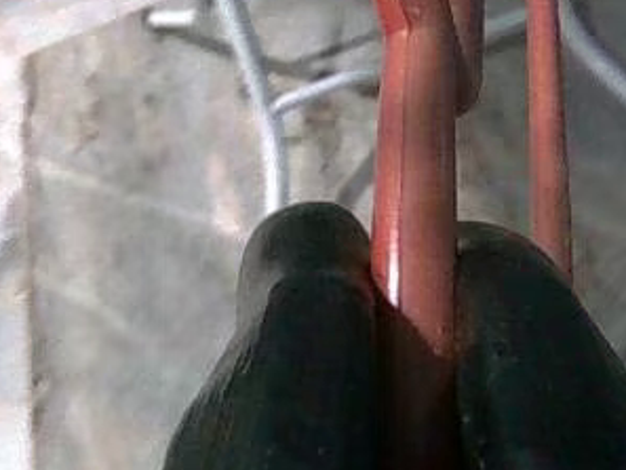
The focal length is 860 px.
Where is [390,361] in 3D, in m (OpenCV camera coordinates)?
(0.007, 0.011, 0.073)

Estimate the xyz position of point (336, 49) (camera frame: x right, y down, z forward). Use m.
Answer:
(0.029, -0.246, 1.121)

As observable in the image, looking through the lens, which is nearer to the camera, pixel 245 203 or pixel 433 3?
pixel 433 3

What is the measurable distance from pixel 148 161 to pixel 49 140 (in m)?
0.16

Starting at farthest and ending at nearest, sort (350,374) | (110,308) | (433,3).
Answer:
(110,308), (433,3), (350,374)

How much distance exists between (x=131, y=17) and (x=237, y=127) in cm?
30.6

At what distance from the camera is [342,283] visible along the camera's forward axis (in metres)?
0.07

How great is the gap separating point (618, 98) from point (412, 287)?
3.209 ft

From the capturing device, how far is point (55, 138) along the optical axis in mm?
1131

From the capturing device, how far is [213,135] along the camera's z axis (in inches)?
42.25

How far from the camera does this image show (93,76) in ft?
3.89

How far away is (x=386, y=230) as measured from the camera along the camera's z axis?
0.08 meters

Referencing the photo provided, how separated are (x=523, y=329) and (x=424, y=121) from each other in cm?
2.7

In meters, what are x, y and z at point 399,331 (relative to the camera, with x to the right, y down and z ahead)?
(0.007, 0.008, 0.074)

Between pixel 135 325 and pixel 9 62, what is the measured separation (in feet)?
1.75

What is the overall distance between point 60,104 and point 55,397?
1.457 ft

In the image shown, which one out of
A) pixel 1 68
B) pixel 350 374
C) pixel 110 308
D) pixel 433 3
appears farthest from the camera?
pixel 1 68

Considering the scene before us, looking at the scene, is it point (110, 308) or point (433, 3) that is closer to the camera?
point (433, 3)

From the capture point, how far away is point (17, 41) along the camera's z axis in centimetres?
127.4

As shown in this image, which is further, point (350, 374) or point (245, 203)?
point (245, 203)

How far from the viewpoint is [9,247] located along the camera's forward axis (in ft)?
3.40

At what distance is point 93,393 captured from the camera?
900 mm

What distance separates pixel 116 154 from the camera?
1089 mm
